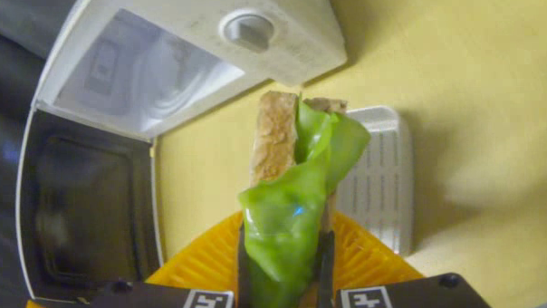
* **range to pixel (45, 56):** 73.5 cm
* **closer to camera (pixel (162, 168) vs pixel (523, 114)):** Pixel (523, 114)
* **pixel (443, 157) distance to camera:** 22.9 cm
